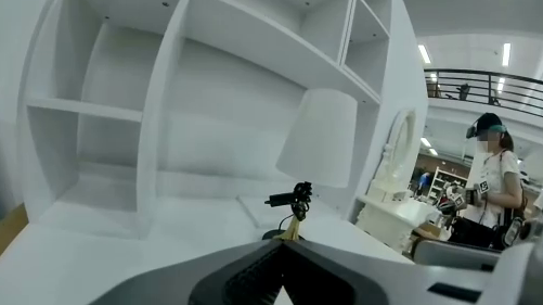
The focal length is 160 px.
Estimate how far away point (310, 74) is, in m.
0.511
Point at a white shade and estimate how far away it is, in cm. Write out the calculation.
Pixel: (319, 147)
Edge pixels: (310, 181), (329, 90)
Size in the image = √((329 − 310)² + (181 − 90)²) = 93 px
Actual size ≈ 16.4 cm
Distance from the camera = focal length × actual size ÷ size in the image = 160 × 16.4 ÷ 93 = 28.2 cm
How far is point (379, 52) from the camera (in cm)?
57.1
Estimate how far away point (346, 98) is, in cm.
27.1
